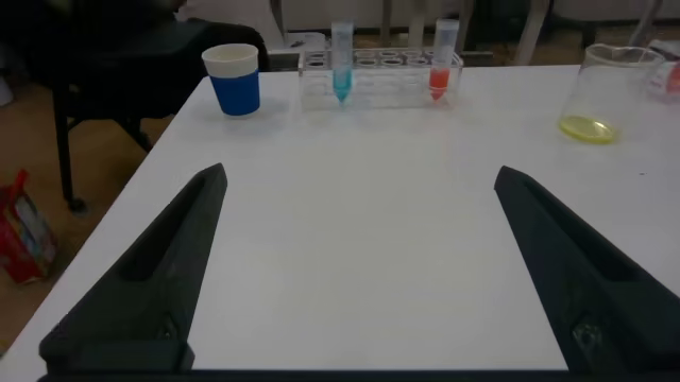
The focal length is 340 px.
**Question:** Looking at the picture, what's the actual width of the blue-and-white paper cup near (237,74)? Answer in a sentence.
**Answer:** From the image, the width of the blue-and-white paper cup near (237,74) is estimated at 6.3 centimeters.

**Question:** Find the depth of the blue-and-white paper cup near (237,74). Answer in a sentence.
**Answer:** The range from the camera to the blue-and-white paper cup near (237,74) is 46.7 centimeters.

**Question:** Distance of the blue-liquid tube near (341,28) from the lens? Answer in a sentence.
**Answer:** The estimated depth of the blue-liquid tube near (341,28) from the camera is 46.7 centimeters.

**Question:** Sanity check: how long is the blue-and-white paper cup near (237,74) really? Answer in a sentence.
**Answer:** A ruler laid along the blue-and-white paper cup near (237,74) would read about 10.2 centimeters.

